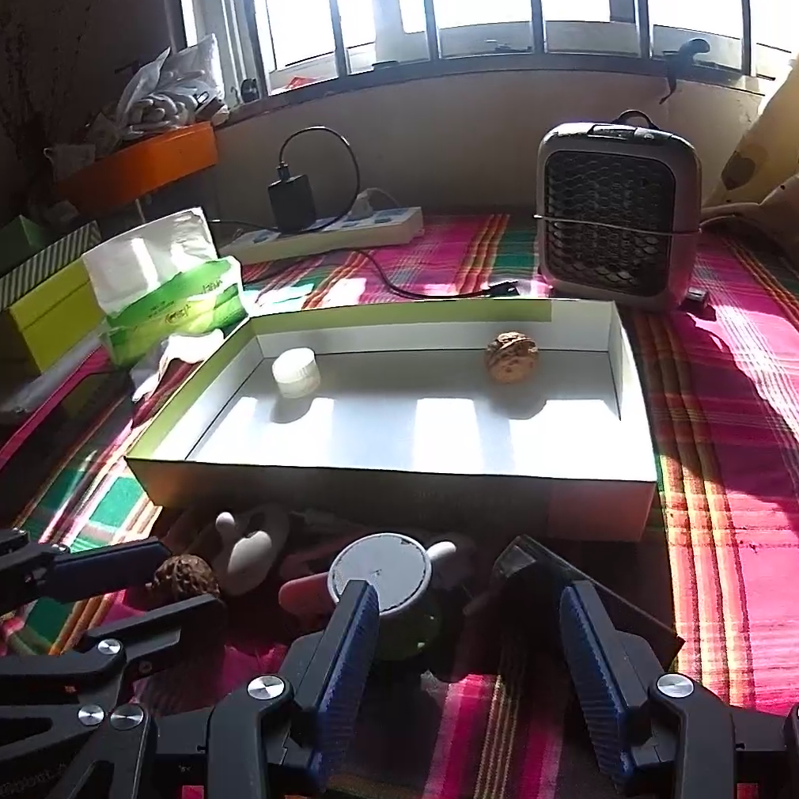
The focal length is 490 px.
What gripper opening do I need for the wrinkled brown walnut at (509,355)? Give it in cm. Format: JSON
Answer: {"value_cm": 2.8}
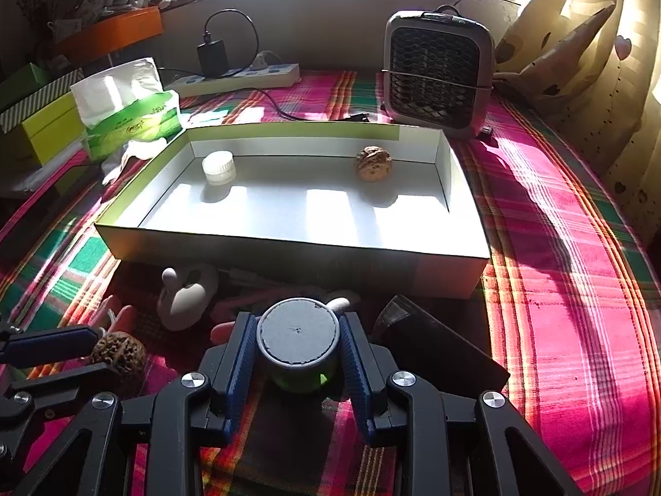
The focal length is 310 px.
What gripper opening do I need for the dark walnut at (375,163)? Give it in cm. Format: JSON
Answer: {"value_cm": 2.8}
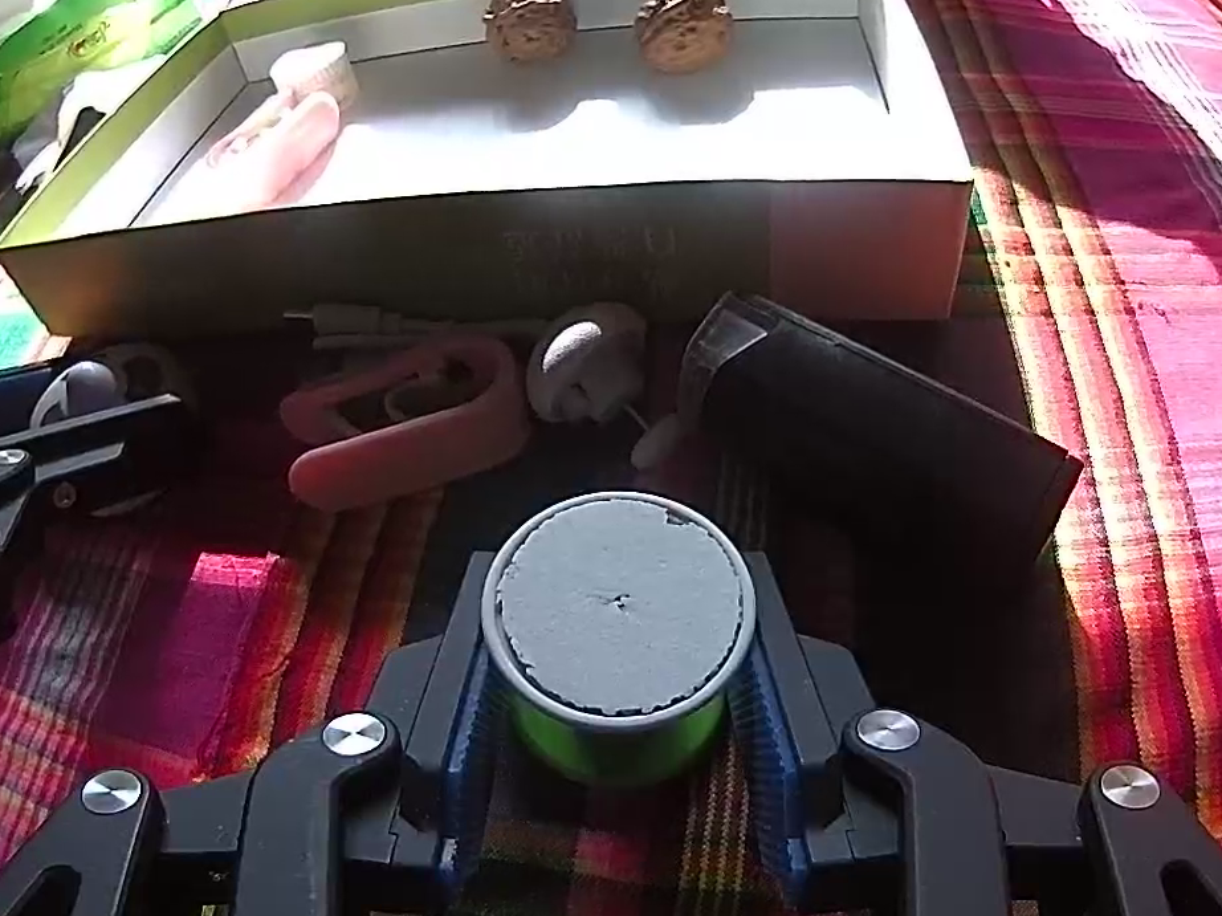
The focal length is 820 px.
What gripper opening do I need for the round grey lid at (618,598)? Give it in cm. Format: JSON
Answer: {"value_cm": 3.1}
